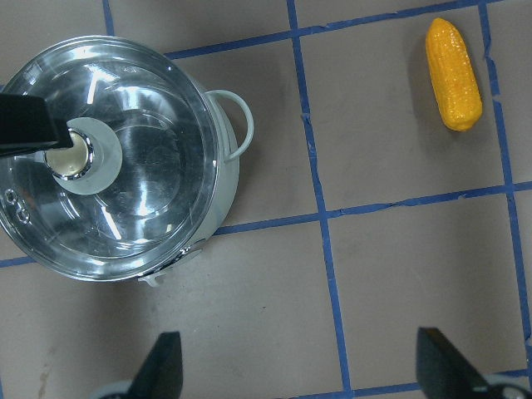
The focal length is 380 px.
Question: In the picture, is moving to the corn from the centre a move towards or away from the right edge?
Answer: towards

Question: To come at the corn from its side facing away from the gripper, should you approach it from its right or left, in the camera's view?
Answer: right

